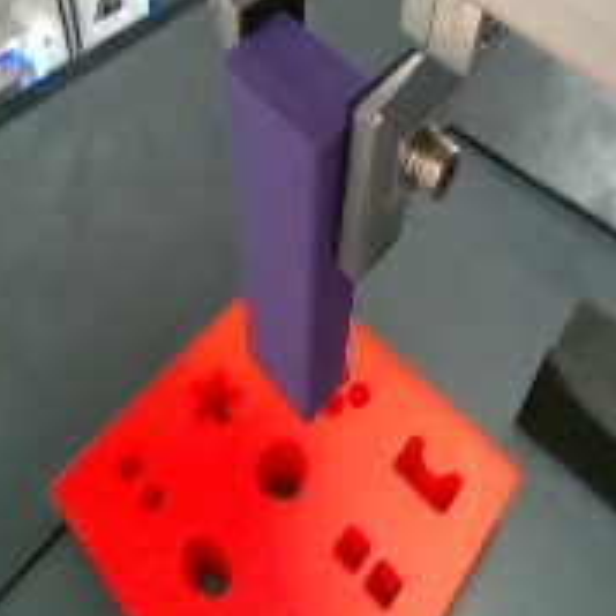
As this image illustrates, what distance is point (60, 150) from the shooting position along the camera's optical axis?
39.7 centimetres

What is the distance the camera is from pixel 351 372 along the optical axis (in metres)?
0.420

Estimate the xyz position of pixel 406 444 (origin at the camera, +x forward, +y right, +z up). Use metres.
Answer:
(0.394, 0.070, -0.073)

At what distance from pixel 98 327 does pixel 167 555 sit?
147 millimetres

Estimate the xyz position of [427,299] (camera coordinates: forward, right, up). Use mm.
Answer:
(526, 113, 6)

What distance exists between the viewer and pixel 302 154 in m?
0.117

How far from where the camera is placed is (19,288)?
37.9 cm

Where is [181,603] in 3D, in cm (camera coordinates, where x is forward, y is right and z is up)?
(32.8, -7.8, -13.6)

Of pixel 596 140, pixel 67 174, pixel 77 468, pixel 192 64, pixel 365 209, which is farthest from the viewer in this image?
pixel 596 140

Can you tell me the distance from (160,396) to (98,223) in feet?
0.371

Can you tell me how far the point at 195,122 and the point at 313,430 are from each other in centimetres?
22.2

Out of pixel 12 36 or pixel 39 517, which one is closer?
pixel 39 517

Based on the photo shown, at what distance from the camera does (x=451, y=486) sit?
1.274 ft

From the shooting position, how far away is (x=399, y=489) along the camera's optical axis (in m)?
0.373

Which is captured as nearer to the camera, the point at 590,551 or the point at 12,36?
the point at 590,551

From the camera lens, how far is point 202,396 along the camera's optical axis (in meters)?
0.407

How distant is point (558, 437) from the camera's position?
1.425ft

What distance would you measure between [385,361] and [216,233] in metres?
0.168

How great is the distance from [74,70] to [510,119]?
46.1 centimetres

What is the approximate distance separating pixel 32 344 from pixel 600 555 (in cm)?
43.2

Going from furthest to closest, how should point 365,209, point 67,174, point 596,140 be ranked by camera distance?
point 596,140
point 67,174
point 365,209

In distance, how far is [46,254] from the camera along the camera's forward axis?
0.390 m
